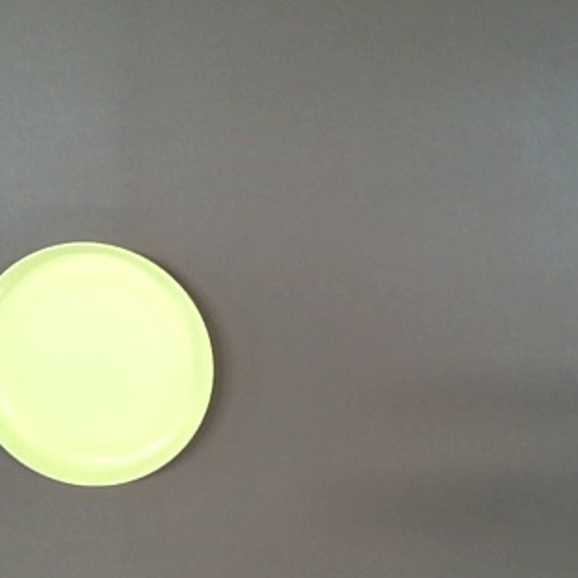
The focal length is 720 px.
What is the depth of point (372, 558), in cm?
58.5
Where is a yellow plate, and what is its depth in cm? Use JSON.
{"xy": [91, 393], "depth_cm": 55.4}
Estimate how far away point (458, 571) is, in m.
0.587
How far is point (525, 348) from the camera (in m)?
0.549
